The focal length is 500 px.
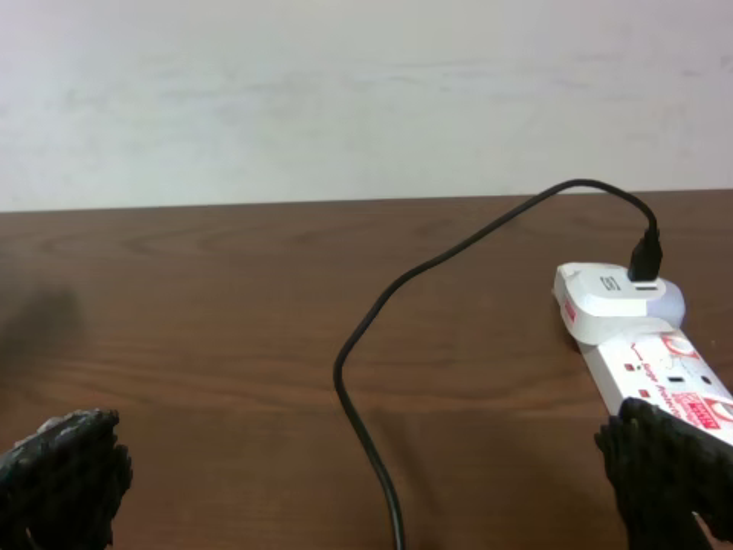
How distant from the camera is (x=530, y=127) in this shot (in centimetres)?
56.4

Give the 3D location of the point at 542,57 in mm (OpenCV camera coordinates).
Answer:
(186, -230, 525)

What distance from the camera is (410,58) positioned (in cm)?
53.3

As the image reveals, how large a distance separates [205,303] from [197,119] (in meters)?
0.25

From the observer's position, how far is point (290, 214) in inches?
23.48

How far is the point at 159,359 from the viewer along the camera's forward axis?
383 mm

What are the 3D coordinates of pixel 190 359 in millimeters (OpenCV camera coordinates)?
(-137, 66, 380)

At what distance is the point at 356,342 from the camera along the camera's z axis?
38.3 centimetres

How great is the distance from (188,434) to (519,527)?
0.673 feet

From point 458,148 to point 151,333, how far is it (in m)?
0.39

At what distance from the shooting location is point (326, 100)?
561 mm

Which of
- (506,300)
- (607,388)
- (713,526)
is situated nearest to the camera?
(713,526)

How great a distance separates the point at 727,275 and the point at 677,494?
1.405ft

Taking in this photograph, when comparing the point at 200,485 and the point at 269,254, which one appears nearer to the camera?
the point at 200,485

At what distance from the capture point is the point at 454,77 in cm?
54.1

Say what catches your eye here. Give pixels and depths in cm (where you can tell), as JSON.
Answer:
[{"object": "cable", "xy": [377, 457]}, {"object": "white adapter", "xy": [616, 291], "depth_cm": 32.0}]

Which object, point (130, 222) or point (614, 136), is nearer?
point (614, 136)

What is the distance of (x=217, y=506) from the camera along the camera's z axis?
27.2 centimetres
